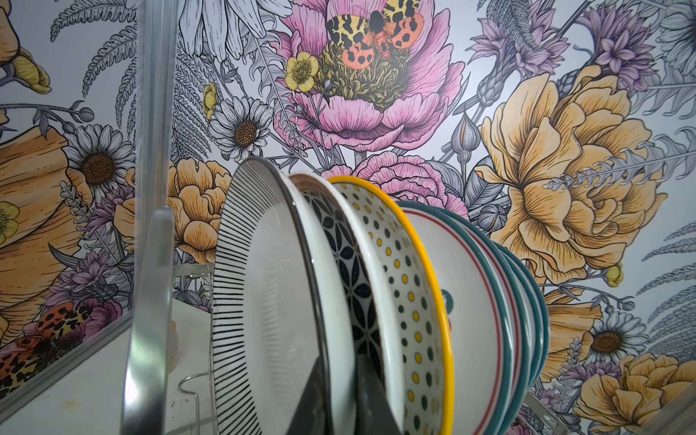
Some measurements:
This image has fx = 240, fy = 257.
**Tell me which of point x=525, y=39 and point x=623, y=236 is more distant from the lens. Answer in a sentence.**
It would be point x=623, y=236.

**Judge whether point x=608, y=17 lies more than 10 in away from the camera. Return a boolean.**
true

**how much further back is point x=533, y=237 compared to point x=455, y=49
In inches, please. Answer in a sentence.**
Point x=533, y=237 is 3 in farther back.

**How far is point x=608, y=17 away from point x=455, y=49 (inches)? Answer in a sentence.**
That's roughly 8 in.

